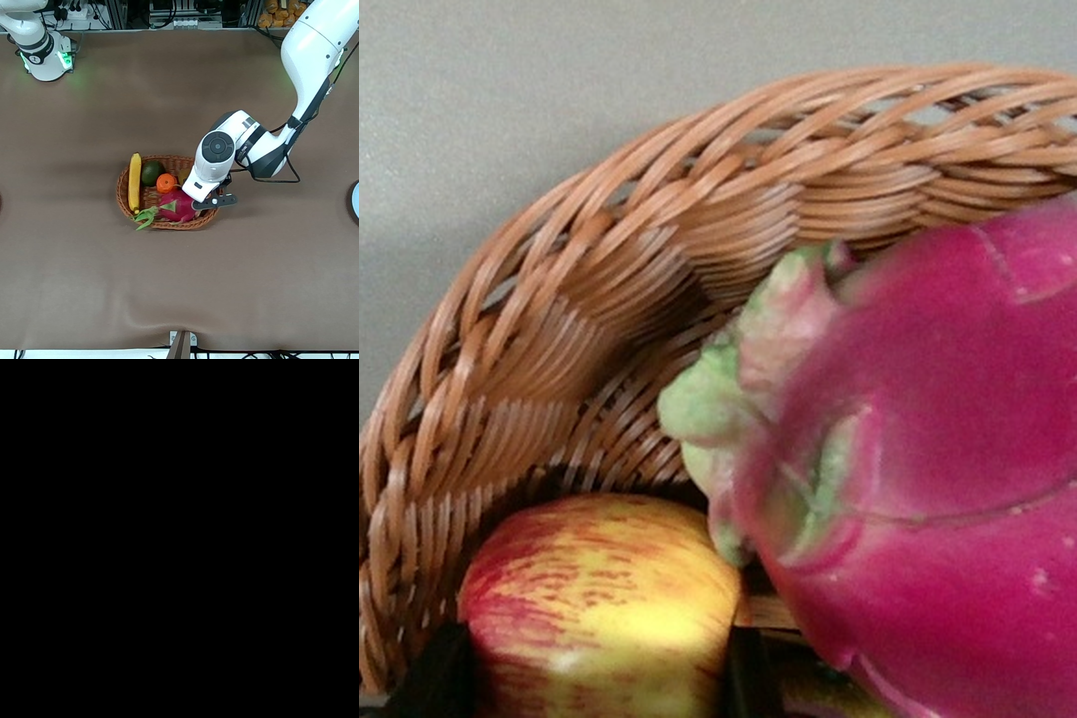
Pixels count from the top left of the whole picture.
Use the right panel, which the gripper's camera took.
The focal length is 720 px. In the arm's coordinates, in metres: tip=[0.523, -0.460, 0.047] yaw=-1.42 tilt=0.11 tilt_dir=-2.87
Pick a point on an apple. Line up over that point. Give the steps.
Apple: pixel (600, 642)
Going straight down, the gripper lands at: (597, 689)
Error right in the picture ≈ 0.003 m
Error up in the picture ≈ 0.031 m
Picture right, in the arm's axes = (cos(yaw), sin(yaw)) = (cos(-1.42), sin(-1.42)) = (0.150, -0.989)
Picture up, in the arm's axes = (-sin(yaw), cos(yaw)) = (0.989, 0.150)
Move = error right * picture right + error up * picture up = 0.003 * (0.150, -0.989) + 0.031 * (0.989, 0.150) = (0.031, 0.002) m
Goal = tip + move = (0.523, -0.460) + (0.031, 0.002) = (0.554, -0.458) m
Distance to move = sqrt(0.031^2 + 0.002^2) = 0.031 m
Lined up before moving (within 0.02 m)? 0.031 >= 0.02, so no
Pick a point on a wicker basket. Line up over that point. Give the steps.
Wicker basket: pixel (526, 337)
Going straight down, the gripper lands at: (597, 689)
Error right in the picture ≈ -0.011 m
Error up in the picture ≈ 0.083 m
Picture right, in the arm's axes = (cos(yaw), sin(yaw)) = (cos(-1.42), sin(-1.42)) = (0.150, -0.989)
Picture up, in the arm's axes = (-sin(yaw), cos(yaw)) = (0.989, 0.150)
Move = error right * picture right + error up * picture up = -0.011 * (0.150, -0.989) + 0.083 * (0.989, 0.150) = (0.080, 0.023) m
Goal = tip + move = (0.523, -0.460) + (0.080, 0.023) = (0.603, -0.437) m
Distance to move = sqrt(0.080^2 + 0.023^2) = 0.083 m
Lined up before moving (within 0.02 m)? 0.083 >= 0.02, so no
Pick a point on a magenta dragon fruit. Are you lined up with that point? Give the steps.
Magenta dragon fruit: pixel (1007, 467)
Going straight down, the gripper lands at: (597, 689)
Error right in the picture ≈ 0.062 m
Error up in the picture ≈ 0.066 m
Picture right, in the arm's axes = (cos(yaw), sin(yaw)) = (cos(-1.42), sin(-1.42)) = (0.150, -0.989)
Picture up, in the arm's axes = (-sin(yaw), cos(yaw)) = (0.989, 0.150)
Move = error right * picture right + error up * picture up = 0.062 * (0.150, -0.989) + 0.066 * (0.989, 0.150) = (0.075, -0.051) m
Goal = tip + move = (0.523, -0.460) + (0.075, -0.051) = (0.598, -0.511) m
Distance to move = sqrt(0.075^2 + (-0.051)^2) = 0.091 m
Lined up (within 0.02 m)? 0.091 >= 0.02, so no
